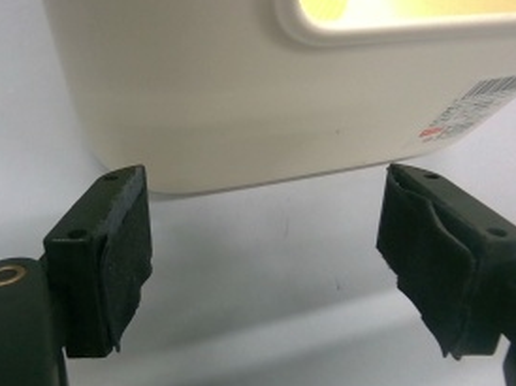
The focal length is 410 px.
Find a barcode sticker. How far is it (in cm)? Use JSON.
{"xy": [488, 95], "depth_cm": 13.4}
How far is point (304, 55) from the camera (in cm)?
8.8
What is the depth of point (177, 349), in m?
0.134
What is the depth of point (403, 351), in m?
0.149
